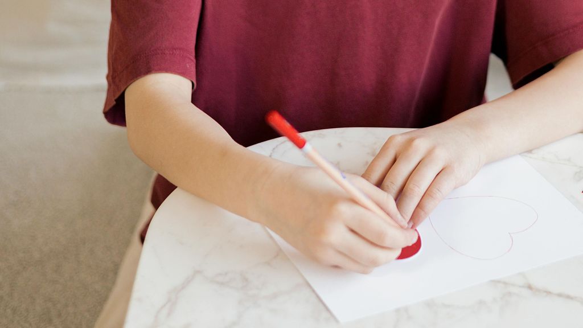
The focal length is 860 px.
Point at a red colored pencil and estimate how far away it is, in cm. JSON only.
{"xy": [327, 166], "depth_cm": 67.4}
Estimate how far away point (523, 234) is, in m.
0.762
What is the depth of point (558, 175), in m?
0.833
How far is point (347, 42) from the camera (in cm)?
96.0
